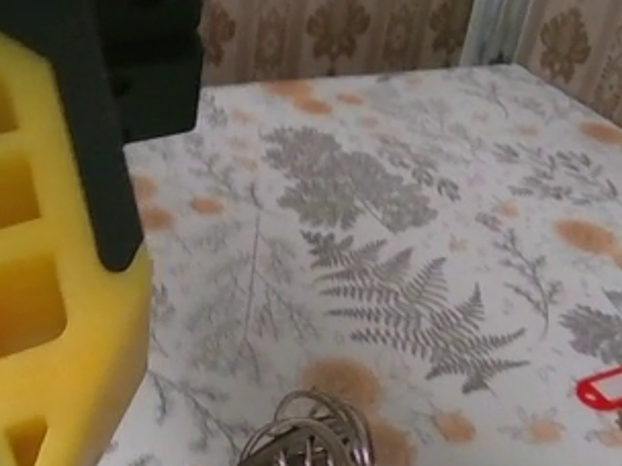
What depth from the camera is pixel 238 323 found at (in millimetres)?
421

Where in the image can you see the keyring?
[293,464]

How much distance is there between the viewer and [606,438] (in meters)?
0.386

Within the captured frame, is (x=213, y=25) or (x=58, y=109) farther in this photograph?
(x=213, y=25)

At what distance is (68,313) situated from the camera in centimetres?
8.9

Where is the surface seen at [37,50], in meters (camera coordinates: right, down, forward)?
(-0.032, -0.022, 0.093)

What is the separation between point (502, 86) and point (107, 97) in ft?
2.308

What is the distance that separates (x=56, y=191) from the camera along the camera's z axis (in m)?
0.091

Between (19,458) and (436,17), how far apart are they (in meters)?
0.814

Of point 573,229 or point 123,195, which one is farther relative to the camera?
point 573,229

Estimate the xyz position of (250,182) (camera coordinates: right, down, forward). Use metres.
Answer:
(-0.042, -0.034, 0.550)

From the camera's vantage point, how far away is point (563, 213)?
22.34 inches

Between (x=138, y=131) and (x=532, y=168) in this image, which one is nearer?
(x=138, y=131)

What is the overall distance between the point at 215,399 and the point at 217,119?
0.308 metres

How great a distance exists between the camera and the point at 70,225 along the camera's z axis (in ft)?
0.298

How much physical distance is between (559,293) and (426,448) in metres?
0.166

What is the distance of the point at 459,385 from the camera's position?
0.403m

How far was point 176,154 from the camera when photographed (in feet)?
1.874
